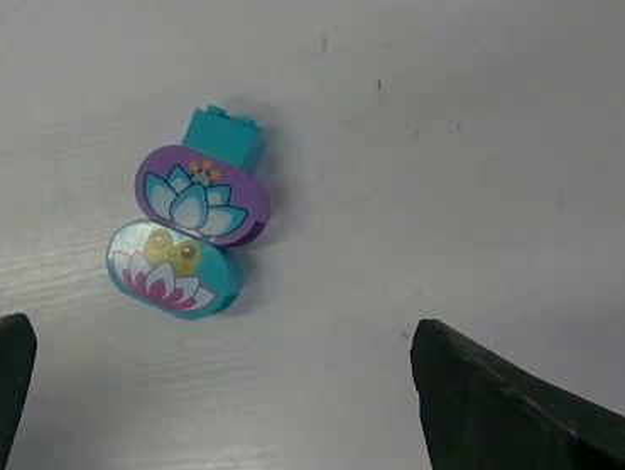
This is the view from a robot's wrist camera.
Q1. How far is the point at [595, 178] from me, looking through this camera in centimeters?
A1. It's about 32.5 centimetres away.

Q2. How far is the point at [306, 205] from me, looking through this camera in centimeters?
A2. It's about 33.7 centimetres away.

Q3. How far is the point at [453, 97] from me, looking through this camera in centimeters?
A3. It's about 33.3 centimetres away.

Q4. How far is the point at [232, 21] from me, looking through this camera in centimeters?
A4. It's about 34.4 centimetres away.

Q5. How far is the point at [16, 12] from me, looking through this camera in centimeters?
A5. It's about 35.6 centimetres away.

